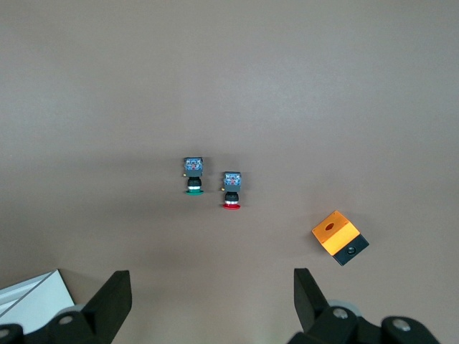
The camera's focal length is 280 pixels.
Is the orange block on the gripper's right or left side? right
how much further forward from the fingertips to the orange block
(Unit: metres) Digits only. 0.372
